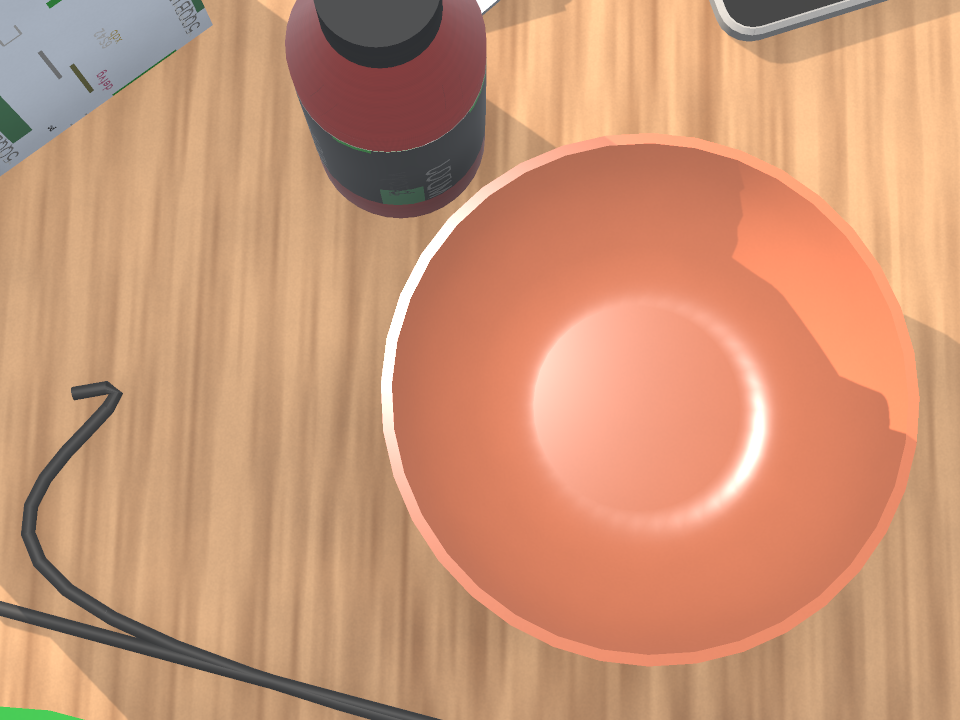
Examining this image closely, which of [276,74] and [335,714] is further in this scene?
[276,74]

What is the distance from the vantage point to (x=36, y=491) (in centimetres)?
40.9

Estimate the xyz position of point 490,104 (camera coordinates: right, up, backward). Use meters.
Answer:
(0.003, 0.079, -0.434)

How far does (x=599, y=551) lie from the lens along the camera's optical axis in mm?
404

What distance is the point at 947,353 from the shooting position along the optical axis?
0.42m

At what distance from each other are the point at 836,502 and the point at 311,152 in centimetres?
18.7

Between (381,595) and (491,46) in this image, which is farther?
(491,46)

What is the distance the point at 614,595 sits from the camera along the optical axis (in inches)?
15.49

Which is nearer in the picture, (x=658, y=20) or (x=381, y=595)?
(x=381, y=595)

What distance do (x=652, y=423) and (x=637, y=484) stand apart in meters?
0.02

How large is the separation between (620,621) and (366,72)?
6.38 inches

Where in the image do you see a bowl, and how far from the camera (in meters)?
(650, 399), 0.414 meters

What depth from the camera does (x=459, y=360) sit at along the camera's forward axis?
40.6 cm

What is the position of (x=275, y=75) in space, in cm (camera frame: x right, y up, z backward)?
(-6.3, 8.8, -43.5)

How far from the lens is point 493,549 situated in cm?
39.1

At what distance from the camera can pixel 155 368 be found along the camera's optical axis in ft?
1.38

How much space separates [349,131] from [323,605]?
0.14m

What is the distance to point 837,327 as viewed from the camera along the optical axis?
40.2 cm
